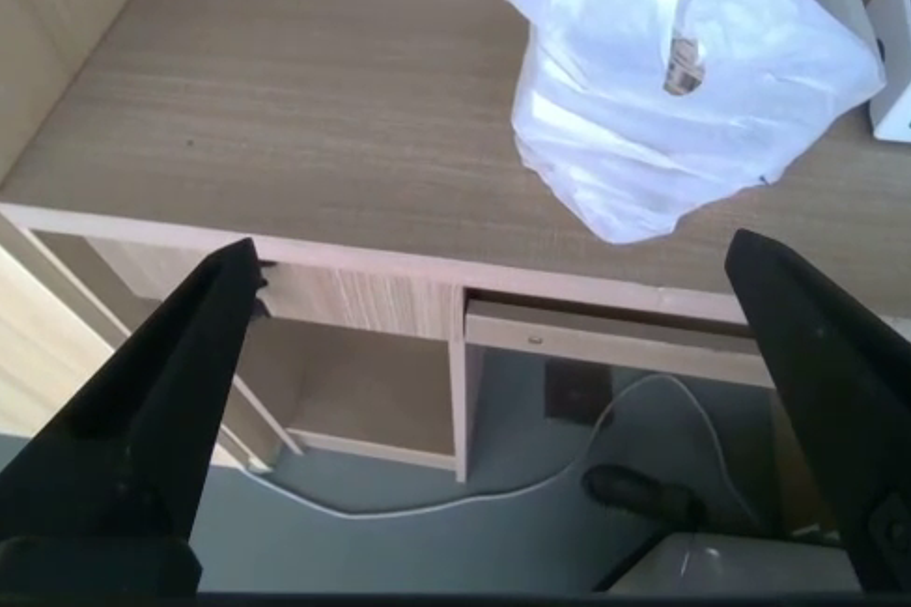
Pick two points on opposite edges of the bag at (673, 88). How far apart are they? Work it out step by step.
Physical size ≈ 18.6 cm
Opposite edges: (518, 88), (880, 88)
Size in pixels = 880 - 518 = 362 px
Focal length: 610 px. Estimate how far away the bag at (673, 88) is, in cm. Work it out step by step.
Distance = focal length · physical size / size in pixels = 610 · 18.6 / 362 = 31.3 cm
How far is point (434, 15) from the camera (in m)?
0.497
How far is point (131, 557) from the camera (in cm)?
6.6
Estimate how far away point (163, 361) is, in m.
0.095
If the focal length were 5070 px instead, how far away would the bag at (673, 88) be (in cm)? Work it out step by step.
Distance = focal length · physical size / size in pixels = 5070 · 18.6 / 362 = 260.5 cm
